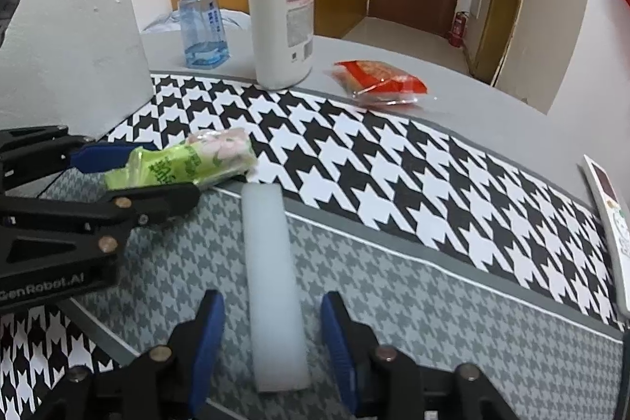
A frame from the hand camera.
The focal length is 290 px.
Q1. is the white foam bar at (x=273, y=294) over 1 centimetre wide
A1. yes

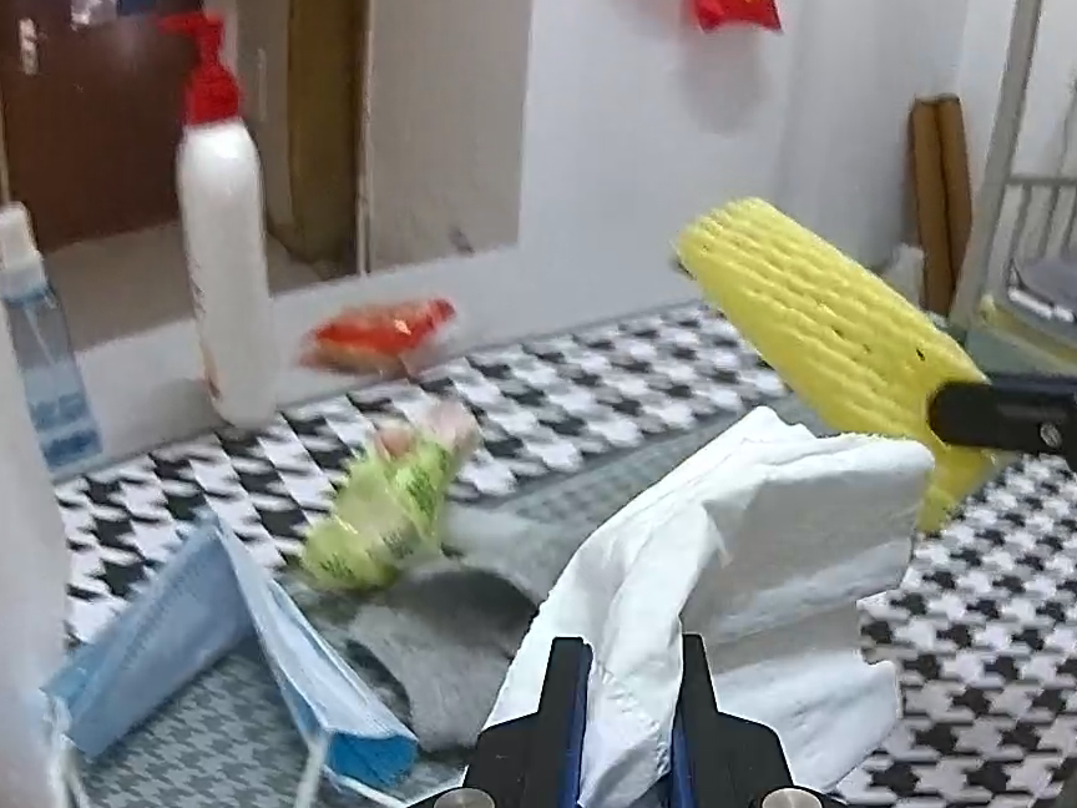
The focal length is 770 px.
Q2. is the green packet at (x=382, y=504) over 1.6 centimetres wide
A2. yes

